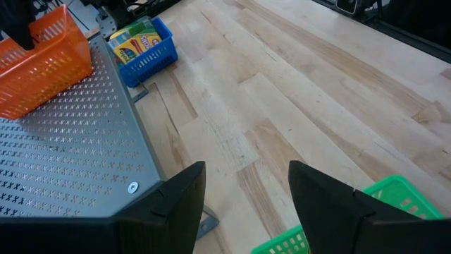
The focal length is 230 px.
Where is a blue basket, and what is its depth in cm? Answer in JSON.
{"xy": [160, 56], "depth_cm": 46.9}
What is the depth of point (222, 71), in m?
0.431
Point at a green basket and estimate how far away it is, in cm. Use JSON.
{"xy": [393, 190], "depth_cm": 20.2}
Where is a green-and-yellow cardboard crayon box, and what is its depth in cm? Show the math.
Location: (146, 39)
Endpoints: (118, 57), (156, 32)
Size in the image = √((156 − 118)² + (57 − 32)²) = 45 px
Actual size ≈ 9.2 cm
Distance = focal length × actual size / size in the image = 230 × 9.2 / 45 = 47.0 cm
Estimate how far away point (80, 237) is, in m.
0.035
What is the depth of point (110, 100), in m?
0.256
